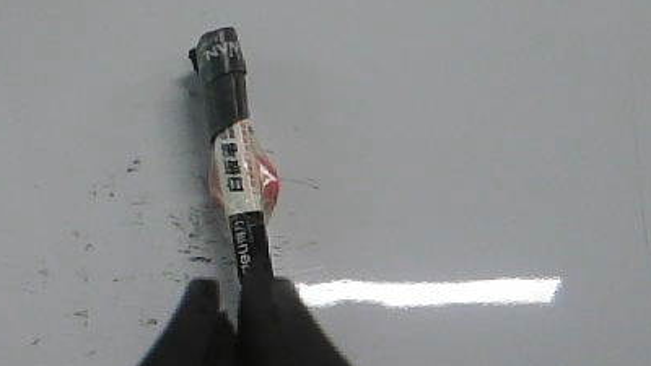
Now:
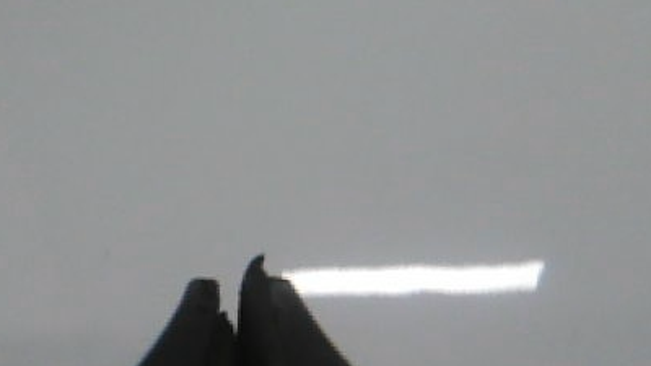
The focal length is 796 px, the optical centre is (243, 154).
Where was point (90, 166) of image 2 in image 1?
out of view
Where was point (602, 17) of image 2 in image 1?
out of view
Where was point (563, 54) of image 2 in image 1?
out of view
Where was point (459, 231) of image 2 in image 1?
out of view
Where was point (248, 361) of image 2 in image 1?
on the gripper
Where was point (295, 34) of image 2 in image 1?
out of view
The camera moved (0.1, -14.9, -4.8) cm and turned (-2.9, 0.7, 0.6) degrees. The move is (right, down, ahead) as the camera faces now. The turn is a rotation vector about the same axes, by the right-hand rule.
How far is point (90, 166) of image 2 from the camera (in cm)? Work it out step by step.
Match in image 1: out of view, so can't triangulate
Depth by eye ≈ 41.8 cm
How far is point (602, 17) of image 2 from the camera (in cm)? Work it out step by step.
Match in image 1: out of view, so can't triangulate
Depth by eye ≈ 43.1 cm
